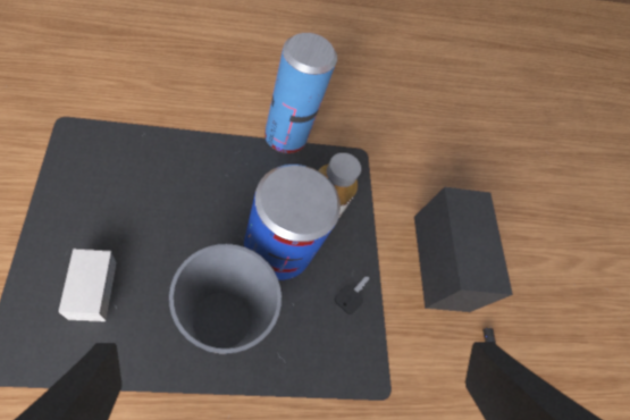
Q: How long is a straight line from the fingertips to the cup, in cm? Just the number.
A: 28.5
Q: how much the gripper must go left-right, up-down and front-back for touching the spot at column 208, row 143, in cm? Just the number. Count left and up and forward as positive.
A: [+7.4, +1.7, +38.9]
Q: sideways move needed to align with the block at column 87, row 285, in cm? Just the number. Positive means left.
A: +16.8
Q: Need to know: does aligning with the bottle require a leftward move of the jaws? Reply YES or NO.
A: NO
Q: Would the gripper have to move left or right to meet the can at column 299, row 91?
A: right
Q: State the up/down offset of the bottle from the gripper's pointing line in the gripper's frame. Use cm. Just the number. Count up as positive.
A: +0.3
